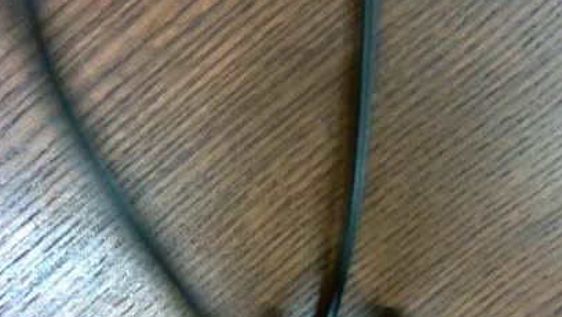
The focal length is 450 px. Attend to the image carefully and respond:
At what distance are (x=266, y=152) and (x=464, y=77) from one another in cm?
4.3

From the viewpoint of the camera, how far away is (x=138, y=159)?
92 mm

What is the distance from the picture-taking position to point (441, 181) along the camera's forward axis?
0.298 ft

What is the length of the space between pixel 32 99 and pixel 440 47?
0.079 meters

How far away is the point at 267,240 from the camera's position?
0.095 meters

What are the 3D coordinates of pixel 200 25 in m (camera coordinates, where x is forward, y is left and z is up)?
(0.087, 0.015, 0.025)

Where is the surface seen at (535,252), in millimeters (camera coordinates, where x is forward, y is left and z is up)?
(93, -57, -21)

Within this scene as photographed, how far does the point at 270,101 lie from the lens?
0.292ft

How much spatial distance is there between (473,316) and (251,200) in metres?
0.057

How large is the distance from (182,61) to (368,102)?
3.7 cm

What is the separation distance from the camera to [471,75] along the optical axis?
0.086 meters

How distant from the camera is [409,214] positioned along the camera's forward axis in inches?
3.64

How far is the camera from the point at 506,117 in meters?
0.088

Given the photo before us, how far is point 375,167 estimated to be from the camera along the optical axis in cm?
9.1

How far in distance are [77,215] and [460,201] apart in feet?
0.259

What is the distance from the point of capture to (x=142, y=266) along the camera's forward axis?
0.097 m

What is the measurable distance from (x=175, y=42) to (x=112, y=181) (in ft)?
0.099

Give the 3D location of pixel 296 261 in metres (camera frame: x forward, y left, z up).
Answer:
(0.095, -0.004, -0.022)
